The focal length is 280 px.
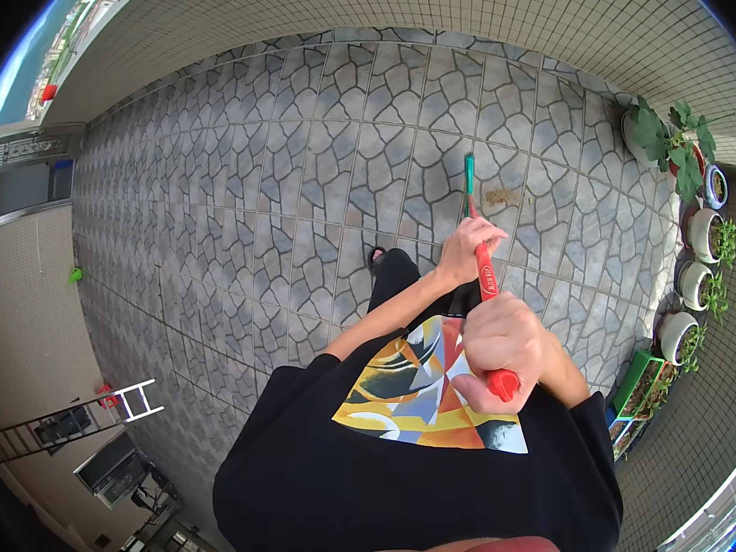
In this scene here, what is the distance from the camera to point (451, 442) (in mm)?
219

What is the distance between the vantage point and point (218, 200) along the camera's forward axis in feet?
5.580

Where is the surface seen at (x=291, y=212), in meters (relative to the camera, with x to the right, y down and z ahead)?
(-0.448, -0.373, 1.593)

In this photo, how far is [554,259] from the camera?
49.25 inches

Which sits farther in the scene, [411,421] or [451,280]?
[451,280]

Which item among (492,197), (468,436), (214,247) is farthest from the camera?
(214,247)

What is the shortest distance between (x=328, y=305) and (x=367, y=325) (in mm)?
1269

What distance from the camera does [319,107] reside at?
4.496 feet

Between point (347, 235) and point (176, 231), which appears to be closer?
point (347, 235)

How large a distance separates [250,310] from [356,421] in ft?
5.899

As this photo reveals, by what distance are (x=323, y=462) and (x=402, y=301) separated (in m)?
0.288

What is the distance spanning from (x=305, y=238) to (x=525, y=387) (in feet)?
5.022

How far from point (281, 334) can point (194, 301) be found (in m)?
0.884

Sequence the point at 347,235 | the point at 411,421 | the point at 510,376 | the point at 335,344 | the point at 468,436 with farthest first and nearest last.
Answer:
the point at 347,235 → the point at 335,344 → the point at 411,421 → the point at 468,436 → the point at 510,376

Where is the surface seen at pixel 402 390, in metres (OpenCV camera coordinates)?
(0.041, 0.138, 0.322)

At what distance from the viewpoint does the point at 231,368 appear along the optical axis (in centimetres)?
206.5

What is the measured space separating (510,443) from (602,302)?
155.9 cm

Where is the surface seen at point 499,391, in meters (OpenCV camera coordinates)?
(0.091, 0.080, 0.169)

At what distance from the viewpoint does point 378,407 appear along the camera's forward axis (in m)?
0.275

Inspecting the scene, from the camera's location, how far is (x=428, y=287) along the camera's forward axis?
1.518ft

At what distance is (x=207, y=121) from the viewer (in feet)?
5.127

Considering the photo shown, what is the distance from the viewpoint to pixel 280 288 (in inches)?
68.76

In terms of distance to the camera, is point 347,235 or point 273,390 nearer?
point 273,390
